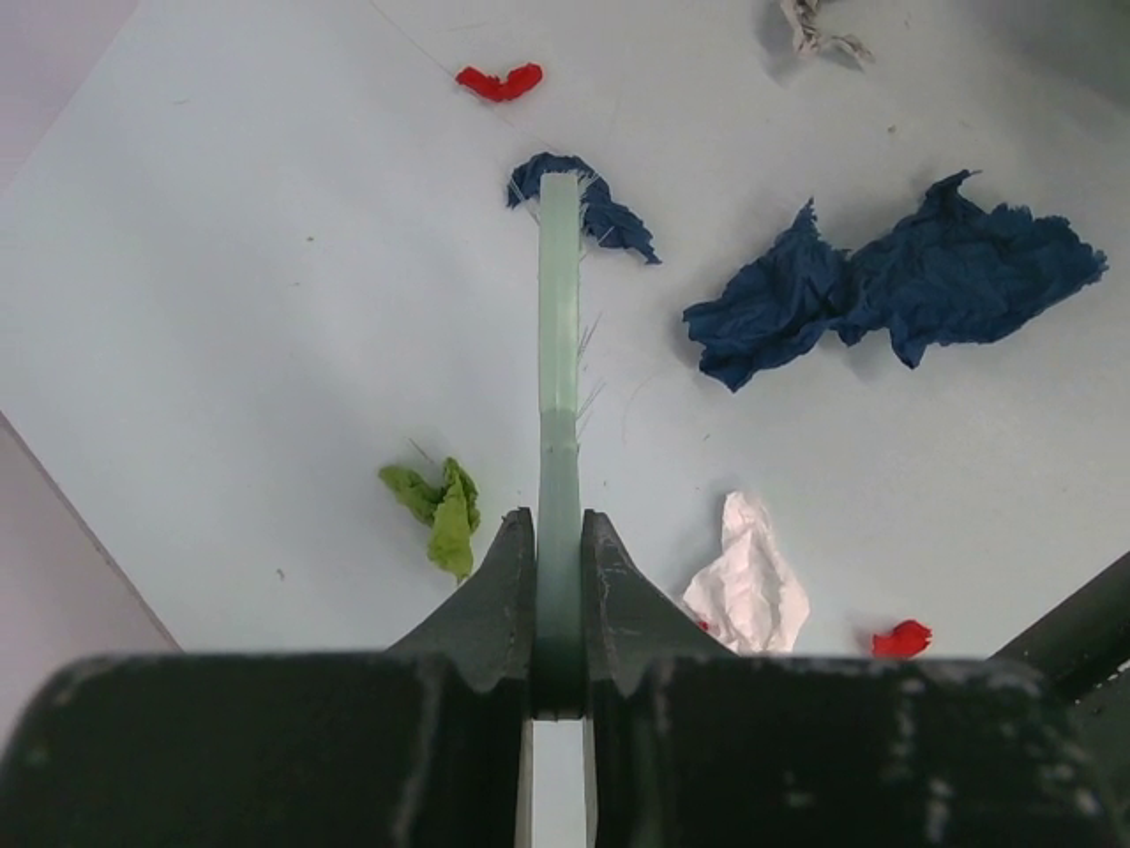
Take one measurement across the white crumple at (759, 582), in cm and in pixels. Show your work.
Real size: about 6.0 cm
Endpoints: (713, 562), (807, 603)
Apparent size = sqrt((807 - 713)^2 + (603 - 562)^2) = 103 px
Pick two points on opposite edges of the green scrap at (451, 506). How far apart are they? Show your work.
Real size: about 4.3 cm
Endpoints: (423, 524), (477, 490)
Apparent size = sqrt((477 - 423)^2 + (524 - 490)^2) = 64 px
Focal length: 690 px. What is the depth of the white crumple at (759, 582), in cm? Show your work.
Depth = focal length * real size / apparent size = 690 * 6.0 / 103 = 40.2 cm
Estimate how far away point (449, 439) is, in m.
0.449
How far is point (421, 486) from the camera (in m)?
0.441
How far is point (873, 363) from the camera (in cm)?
38.6
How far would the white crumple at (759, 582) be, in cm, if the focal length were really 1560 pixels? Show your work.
Depth = focal length * real size / apparent size = 1560 * 6.0 / 103 = 90.9 cm
